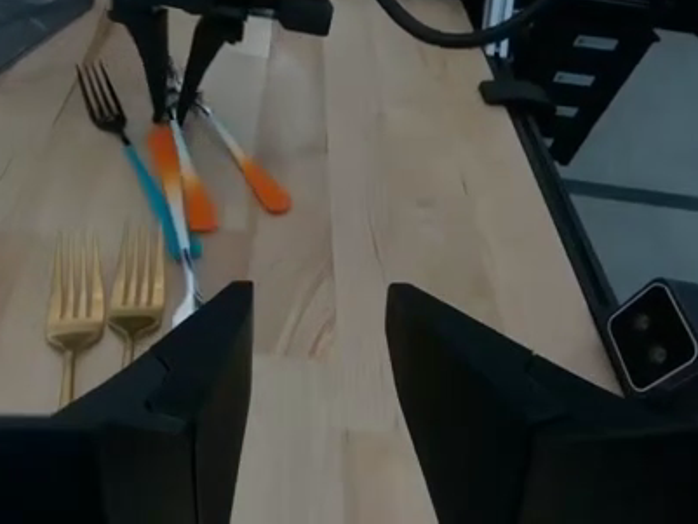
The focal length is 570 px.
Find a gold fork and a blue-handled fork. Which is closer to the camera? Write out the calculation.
Gold fork: at (77, 314), depth ≈ 27.7 cm
Blue-handled fork: at (96, 89), depth ≈ 40.0 cm
Compare the depths: 27.7 < 40.0
Closer: gold fork
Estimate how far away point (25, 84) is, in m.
0.396
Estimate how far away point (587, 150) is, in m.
1.760
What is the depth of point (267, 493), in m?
0.233
